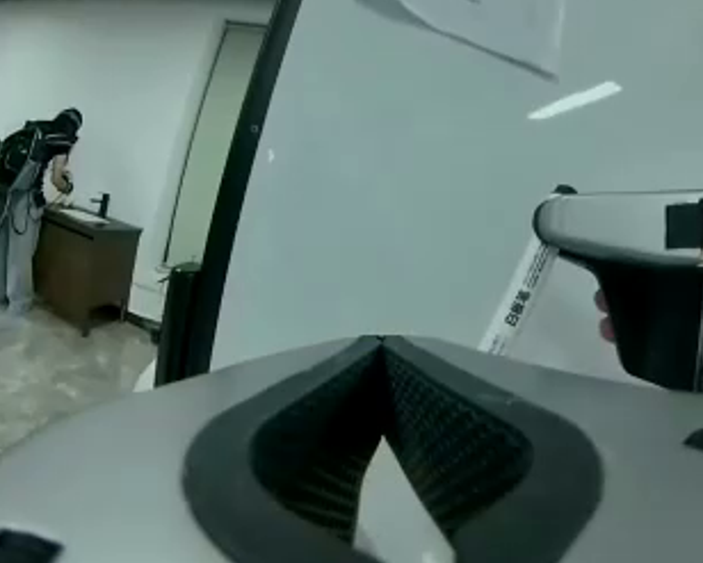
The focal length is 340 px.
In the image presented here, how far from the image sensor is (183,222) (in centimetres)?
257.5

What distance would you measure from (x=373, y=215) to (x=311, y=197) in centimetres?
4.9

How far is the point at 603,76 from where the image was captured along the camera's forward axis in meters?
0.24

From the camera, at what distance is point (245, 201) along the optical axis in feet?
0.82

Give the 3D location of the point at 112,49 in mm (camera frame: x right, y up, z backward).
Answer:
(-2170, 1854, -2236)

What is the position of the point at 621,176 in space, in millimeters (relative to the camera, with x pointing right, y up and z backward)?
(256, 84, -261)

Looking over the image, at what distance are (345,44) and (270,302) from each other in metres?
0.21

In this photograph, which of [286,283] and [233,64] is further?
[233,64]

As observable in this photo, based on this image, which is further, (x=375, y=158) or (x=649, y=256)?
(x=375, y=158)

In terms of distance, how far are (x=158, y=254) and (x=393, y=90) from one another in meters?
2.80

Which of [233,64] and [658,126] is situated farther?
[233,64]

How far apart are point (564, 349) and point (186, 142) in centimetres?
282.9

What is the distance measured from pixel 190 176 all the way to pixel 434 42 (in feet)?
8.88

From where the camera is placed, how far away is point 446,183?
0.25 m

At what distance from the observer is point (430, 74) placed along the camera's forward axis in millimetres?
235

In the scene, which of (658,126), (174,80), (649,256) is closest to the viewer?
(649,256)

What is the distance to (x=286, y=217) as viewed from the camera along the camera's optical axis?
0.833ft

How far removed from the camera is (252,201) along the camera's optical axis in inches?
9.85

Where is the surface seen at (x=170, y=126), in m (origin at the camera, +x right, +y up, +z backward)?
(-1.476, 1.144, -2.389)

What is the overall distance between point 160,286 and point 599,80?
2947 mm

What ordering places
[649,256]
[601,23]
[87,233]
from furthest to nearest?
1. [87,233]
2. [601,23]
3. [649,256]

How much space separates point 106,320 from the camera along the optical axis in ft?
8.14

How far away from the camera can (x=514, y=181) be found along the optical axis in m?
0.26
